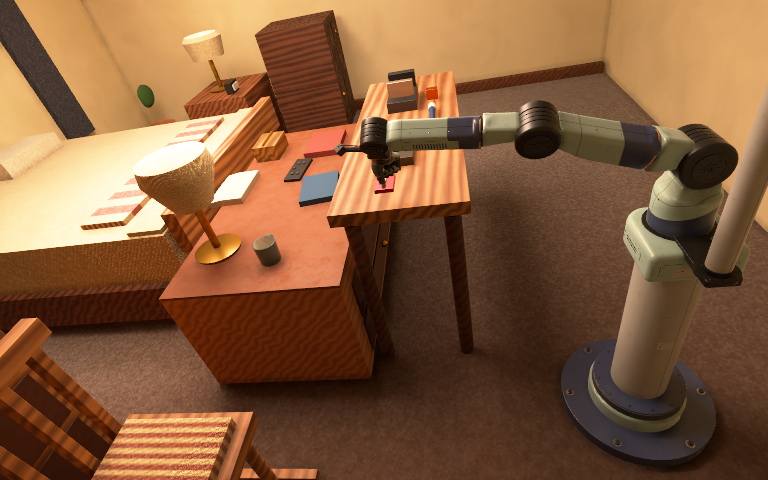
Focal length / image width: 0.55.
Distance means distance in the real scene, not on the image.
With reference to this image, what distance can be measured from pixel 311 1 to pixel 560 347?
3649 mm

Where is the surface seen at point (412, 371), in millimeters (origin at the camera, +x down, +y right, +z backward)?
(563, 122, -1831)

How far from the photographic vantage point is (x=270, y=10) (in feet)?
13.06

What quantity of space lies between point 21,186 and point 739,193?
3687 millimetres

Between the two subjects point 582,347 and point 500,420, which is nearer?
point 500,420

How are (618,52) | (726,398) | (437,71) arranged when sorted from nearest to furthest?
(726,398) → (618,52) → (437,71)

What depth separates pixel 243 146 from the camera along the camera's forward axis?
103.39 inches

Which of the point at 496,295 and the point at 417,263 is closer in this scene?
the point at 496,295

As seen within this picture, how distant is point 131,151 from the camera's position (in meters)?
2.97

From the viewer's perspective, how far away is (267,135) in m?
2.53

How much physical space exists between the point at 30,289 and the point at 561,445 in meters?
2.67

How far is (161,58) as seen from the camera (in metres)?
4.34

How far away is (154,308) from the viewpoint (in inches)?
87.84

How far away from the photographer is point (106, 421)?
4.187ft

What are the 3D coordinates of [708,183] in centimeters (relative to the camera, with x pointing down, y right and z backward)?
(-12.8, 73.5, -97.0)

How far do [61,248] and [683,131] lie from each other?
8.282 feet

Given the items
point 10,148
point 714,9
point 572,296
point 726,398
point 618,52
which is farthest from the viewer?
point 618,52

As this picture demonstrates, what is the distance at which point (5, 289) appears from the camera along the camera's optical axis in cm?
231.0

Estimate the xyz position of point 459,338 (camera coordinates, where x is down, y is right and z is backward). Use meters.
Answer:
(0.418, 0.320, -1.815)

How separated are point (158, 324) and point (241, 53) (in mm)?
2983

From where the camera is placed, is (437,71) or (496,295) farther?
(437,71)

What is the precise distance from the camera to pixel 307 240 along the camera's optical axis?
175.9cm

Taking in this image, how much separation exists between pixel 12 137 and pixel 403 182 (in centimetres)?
352.2
